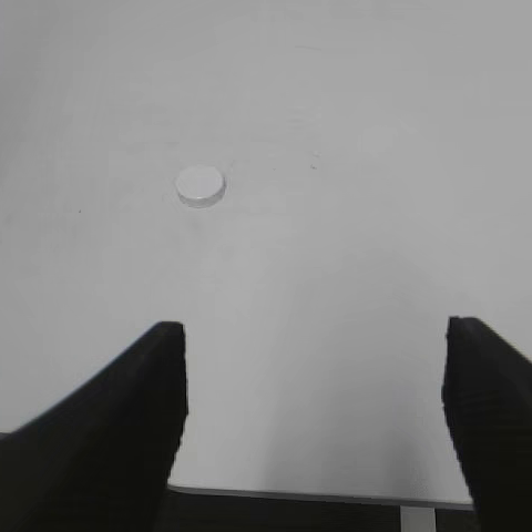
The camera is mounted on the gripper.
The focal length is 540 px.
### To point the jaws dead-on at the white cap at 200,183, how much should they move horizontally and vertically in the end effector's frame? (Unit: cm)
left 9.1 centimeters / down 6.4 centimeters

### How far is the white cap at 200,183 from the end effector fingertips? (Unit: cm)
34.7 centimeters

